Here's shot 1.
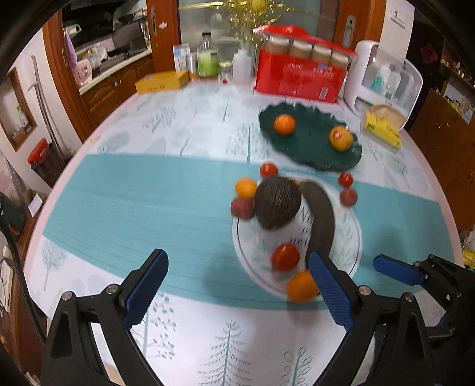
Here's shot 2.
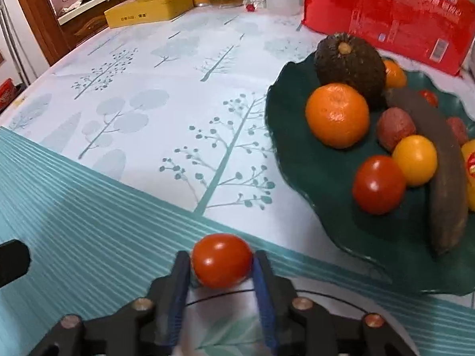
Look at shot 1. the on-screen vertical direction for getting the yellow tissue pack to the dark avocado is down
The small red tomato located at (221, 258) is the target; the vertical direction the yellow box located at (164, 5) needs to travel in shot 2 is down.
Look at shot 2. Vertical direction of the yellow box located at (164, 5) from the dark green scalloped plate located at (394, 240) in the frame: up
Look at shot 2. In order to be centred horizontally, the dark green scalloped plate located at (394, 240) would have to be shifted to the left.
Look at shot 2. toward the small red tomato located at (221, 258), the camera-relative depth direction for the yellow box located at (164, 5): closer
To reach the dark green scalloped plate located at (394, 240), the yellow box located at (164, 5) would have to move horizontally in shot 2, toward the right.
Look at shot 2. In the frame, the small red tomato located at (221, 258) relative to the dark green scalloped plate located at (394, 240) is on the left.
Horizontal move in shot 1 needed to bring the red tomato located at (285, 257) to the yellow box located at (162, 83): left.
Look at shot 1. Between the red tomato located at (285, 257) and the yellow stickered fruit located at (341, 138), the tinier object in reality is the red tomato.
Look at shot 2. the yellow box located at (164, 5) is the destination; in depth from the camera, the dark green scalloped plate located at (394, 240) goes farther
